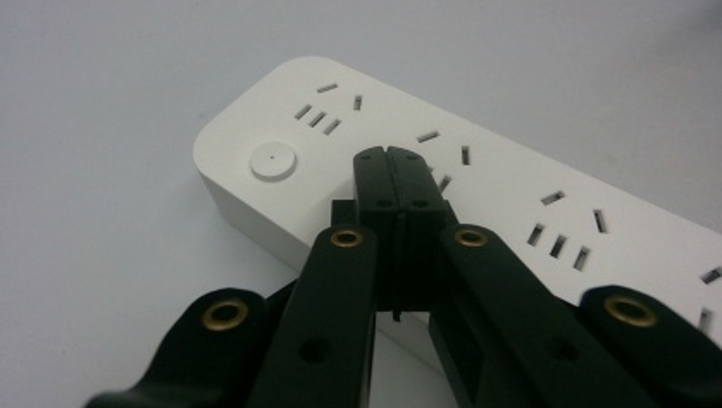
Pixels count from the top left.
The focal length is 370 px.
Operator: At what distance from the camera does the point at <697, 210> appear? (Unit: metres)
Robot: Roughly 0.140 m from the viewpoint.
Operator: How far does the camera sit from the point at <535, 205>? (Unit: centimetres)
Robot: Depth: 10.7 cm.
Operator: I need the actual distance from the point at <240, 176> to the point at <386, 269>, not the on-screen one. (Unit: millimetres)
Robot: My estimate is 59 mm.
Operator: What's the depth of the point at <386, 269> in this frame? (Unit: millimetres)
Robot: Depth: 83 mm.
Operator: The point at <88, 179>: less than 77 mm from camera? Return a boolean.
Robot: false
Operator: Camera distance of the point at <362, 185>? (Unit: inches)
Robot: That's 3.5 in.
